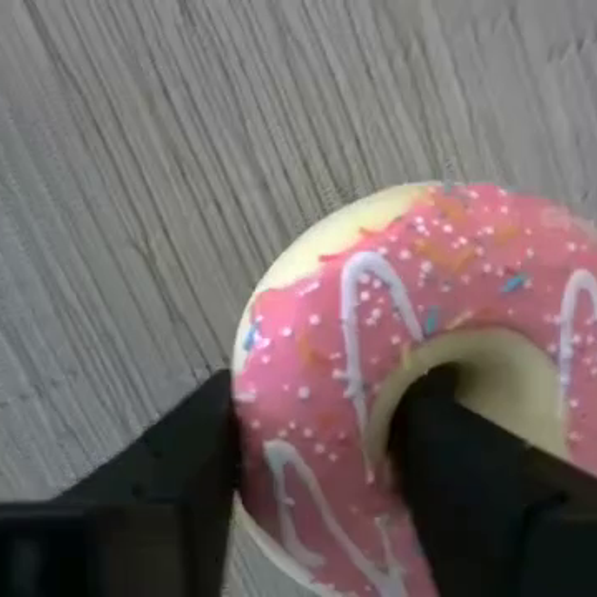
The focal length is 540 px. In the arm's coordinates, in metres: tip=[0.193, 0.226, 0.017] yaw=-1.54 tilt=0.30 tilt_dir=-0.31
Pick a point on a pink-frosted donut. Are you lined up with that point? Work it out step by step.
Pink-frosted donut: pixel (441, 354)
Spot straight below the gripper: (322, 401)
Error right in the image ≈ 0.017 m
Error up in the image ≈ 0.011 m
Image right, in the arm's axes = (cos(yaw), sin(yaw)) = (cos(-1.54), sin(-1.54)) = (0.031, -1.000)
Image up, in the arm's axes = (-sin(yaw), cos(yaw)) = (1.000, 0.031)
Move = error right × image right + error up × image up = 0.017 × (0.031, -1.000) + 0.011 × (1.000, 0.031) = (0.012, -0.017) m
New position = tip + move = (0.193, 0.226) + (0.012, -0.017) = (0.205, 0.209) m
Distance to move = √(0.012² + (-0.017)²) = 0.021 m
Lined up (within 0.02 m)? 0.021 ≥ 0.02, so no
